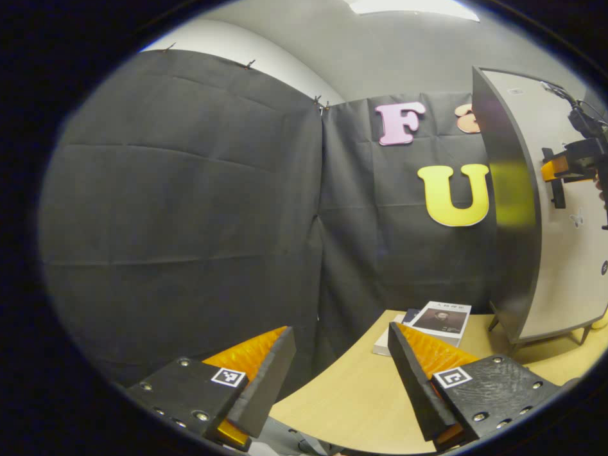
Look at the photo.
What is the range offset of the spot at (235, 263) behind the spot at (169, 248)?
167 mm
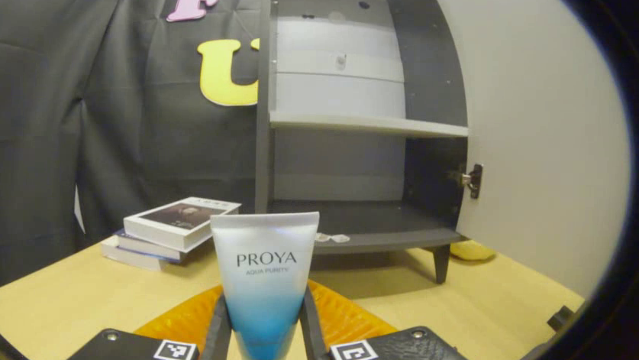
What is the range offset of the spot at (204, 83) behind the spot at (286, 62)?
137 mm
